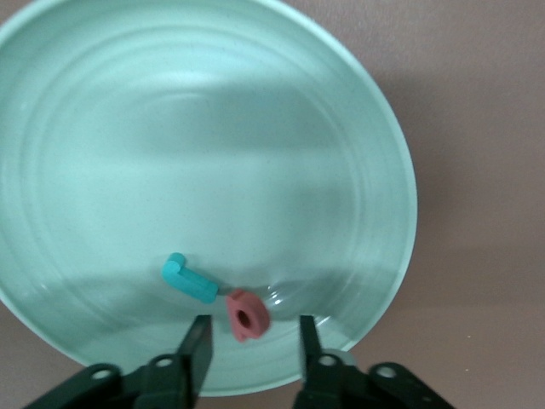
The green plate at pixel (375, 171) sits 143 mm from the camera.
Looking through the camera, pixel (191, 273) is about 175 mm away.
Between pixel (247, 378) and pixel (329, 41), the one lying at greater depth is pixel (247, 378).
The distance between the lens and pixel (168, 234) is 169 mm.
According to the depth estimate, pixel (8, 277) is 157 mm from the camera.
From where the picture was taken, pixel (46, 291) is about 166 mm away.
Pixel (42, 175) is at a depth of 153 mm.
